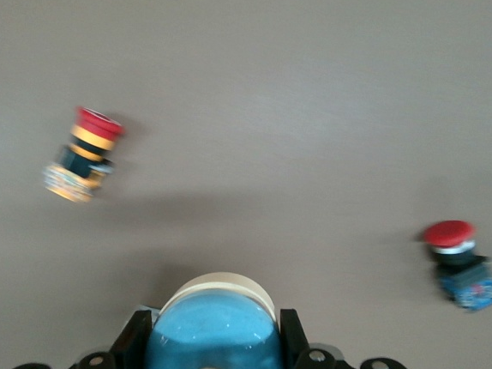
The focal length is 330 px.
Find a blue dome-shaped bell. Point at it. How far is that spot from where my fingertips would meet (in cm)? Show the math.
Where the fingertips would meet: pixel (214, 323), depth ≈ 16.4 cm
Blue dome-shaped bell: pixel (214, 354), depth ≈ 12.6 cm
Forward = object depth − fingertip depth = 12.6 − 16.4 = -3.8 cm
Right of the fingertips ≈ 0.2 cm
Down from the fingertips ≈ -0.2 cm
Straight-line distance = √(forward² + right² + down²) = √((-3.8)² + 0.2² + (-0.2)²) = 3.8 cm
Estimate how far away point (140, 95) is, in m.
0.30
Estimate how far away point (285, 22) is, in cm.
29.1
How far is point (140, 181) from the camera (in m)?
0.31
